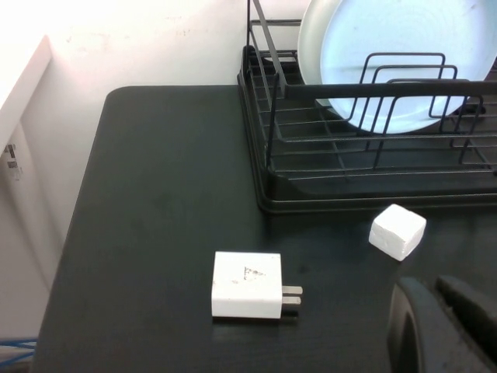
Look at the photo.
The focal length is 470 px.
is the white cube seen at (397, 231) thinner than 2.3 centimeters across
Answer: No
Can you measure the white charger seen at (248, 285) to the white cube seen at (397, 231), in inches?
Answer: 5.8 inches
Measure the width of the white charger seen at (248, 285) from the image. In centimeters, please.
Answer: 6.8 centimeters
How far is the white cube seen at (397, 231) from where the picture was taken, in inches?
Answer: 16.4 inches
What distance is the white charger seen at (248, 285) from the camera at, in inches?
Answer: 14.3 inches
